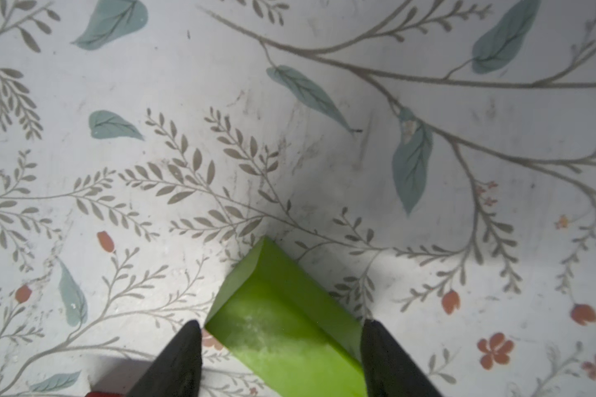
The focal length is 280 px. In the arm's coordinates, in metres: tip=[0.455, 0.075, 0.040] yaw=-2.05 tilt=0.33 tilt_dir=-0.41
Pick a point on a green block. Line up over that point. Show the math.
Green block: pixel (287, 339)
Spot straight below the gripper: (286, 337)
Gap right in the picture ≈ 0.000 m
Gap up in the picture ≈ 0.001 m
Picture right, in the arm's axes = (cos(yaw), sin(yaw)) = (cos(-2.05), sin(-2.05)) = (-0.461, -0.887)
Picture up, in the arm's axes = (-sin(yaw), cos(yaw)) = (0.887, -0.461)
Move = gap right * picture right + gap up * picture up = 0.000 * (-0.461, -0.887) + 0.001 * (0.887, -0.461) = (0.001, 0.000) m
Goal = tip + move = (0.455, 0.075) + (0.001, 0.000) = (0.456, 0.075) m
Distance to move = sqrt(0.001^2 + 0.000^2) = 0.001 m
Lined up before the move (within 0.02 m)? 0.001 < 0.02, so yes
